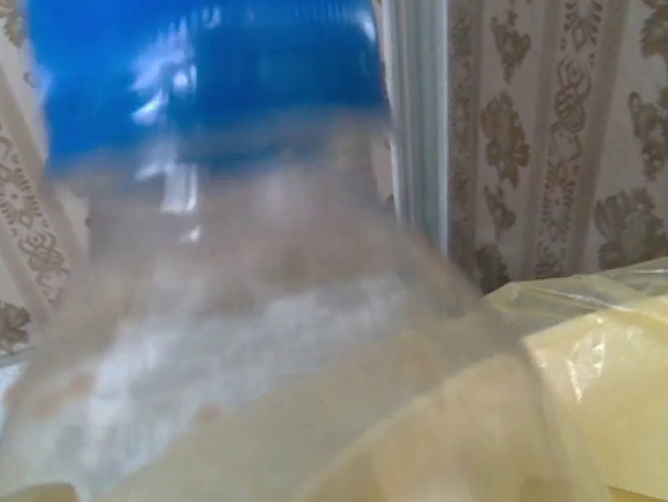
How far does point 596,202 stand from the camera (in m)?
0.383

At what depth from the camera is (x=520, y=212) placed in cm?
47.7

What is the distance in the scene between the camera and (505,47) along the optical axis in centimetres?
43.1

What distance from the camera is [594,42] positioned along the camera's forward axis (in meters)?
0.344

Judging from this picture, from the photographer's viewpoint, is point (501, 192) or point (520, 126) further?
point (501, 192)

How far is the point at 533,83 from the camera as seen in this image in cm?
41.3

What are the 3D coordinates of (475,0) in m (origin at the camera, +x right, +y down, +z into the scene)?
(0.099, -0.176, 0.455)

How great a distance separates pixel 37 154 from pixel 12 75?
0.066 metres

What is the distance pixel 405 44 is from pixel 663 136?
0.267 metres

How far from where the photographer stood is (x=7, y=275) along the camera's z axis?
0.552 metres

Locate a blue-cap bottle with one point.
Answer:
[254, 365]

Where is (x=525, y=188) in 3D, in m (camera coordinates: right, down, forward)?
(0.135, -0.045, 0.459)

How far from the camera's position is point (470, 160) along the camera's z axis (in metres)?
0.538

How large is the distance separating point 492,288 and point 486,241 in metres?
0.045

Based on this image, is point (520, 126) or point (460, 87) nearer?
point (520, 126)

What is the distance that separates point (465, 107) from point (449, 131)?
1.83 inches

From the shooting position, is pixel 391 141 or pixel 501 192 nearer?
pixel 501 192

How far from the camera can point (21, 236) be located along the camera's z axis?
53.6cm
